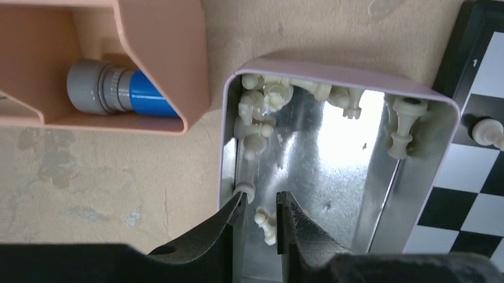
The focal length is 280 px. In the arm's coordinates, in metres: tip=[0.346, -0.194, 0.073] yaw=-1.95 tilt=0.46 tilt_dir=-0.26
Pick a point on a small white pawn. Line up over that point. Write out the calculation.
Small white pawn: at (261, 219)
Where the gripper would land: (273, 157)
Offset right in the image ≈ -0.009 m
Offset up in the image ≈ -0.049 m
Image right, in the arm's axes = (cos(yaw), sin(yaw)) = (cos(-1.95), sin(-1.95)) = (-0.370, -0.929)
Image up, in the arm's axes = (-sin(yaw), cos(yaw)) = (0.929, -0.370)
Move = offset right × image right + offset up × image up = -0.009 × (-0.370, -0.929) + (-0.049) × (0.929, -0.370) = (-0.042, 0.026) m
Target = tip + move = (0.346, -0.194) + (-0.042, 0.026) = (0.304, -0.168) m
Length of the move = √((-0.042)² + 0.026²) = 0.049 m
Lined up before moving (within 0.02 m)? 0.049 ≥ 0.02, so no
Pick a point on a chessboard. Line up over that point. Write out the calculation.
Chessboard: at (486, 217)
Where the gripper would land: (273, 157)
Offset right in the image ≈ 0.149 m
Offset up in the image ≈ -0.035 m
Image right, in the arm's axes = (cos(yaw), sin(yaw)) = (cos(-1.95), sin(-1.95)) = (-0.370, -0.929)
Image up, in the arm's axes = (-sin(yaw), cos(yaw)) = (0.929, -0.370)
Move = offset right × image right + offset up × image up = 0.149 × (-0.370, -0.929) + (-0.035) × (0.929, -0.370) = (-0.088, -0.125) m
Target = tip + move = (0.346, -0.194) + (-0.088, -0.125) = (0.258, -0.319) m
Length of the move = √((-0.088)² + (-0.125)²) = 0.153 m
Lined up before moving (within 0.02 m)? 0.153 ≥ 0.02, so no
